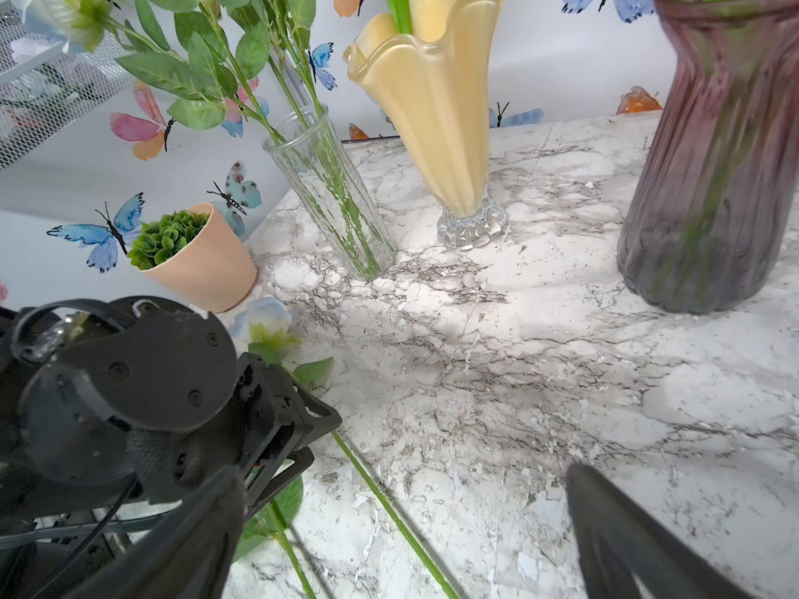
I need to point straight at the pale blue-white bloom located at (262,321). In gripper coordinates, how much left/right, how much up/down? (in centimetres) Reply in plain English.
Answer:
In the end effector's frame, pointing the fingers straight at the pale blue-white bloom located at (262,321) calls for a shift of 16.7 centimetres left and 11.8 centimetres down.
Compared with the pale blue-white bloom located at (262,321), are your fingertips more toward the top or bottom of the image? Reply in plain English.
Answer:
The fingertips are closer to the bottom edge than the pale blue-white bloom located at (262,321).
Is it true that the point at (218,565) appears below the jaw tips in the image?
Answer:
Yes.
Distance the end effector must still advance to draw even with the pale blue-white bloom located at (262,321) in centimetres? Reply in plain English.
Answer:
Projected onto the approach axis, the distance from the fingertips to the pale blue-white bloom located at (262,321) comes to 28.8 centimetres.
